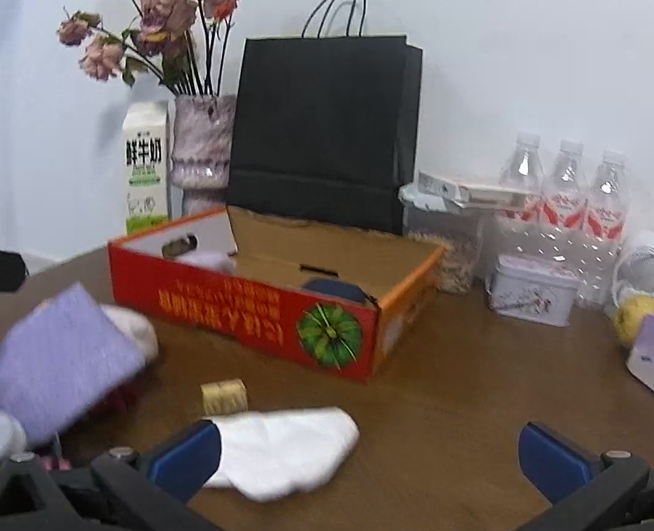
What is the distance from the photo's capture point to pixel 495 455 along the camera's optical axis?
0.286 meters

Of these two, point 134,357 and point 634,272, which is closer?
point 134,357

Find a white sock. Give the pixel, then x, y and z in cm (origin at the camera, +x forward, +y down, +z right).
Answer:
(287, 452), at (26.6, 11.4, -2.6)

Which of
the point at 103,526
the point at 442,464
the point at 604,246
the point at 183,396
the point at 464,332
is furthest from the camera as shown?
the point at 604,246

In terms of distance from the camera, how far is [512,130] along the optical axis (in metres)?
0.595

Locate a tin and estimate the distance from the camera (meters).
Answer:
(534, 288), 0.506 meters

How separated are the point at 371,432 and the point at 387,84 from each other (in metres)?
0.410

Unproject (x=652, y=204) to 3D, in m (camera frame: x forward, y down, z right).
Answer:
(0.529, -0.101, 0.456)

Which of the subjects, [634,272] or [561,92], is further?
[561,92]

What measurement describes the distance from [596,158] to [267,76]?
0.473 meters

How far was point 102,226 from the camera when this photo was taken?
975mm

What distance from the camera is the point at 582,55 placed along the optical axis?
0.521 meters

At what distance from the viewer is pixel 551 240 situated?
561 millimetres

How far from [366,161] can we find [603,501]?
0.541 m

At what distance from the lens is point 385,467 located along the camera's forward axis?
0.276 metres

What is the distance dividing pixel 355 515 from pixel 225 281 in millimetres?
237

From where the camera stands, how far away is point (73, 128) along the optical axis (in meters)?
0.944

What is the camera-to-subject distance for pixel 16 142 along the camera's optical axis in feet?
3.473

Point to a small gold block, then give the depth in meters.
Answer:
[224,396], 0.312 meters

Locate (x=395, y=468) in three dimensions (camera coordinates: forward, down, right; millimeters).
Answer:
(275, 131, 43)
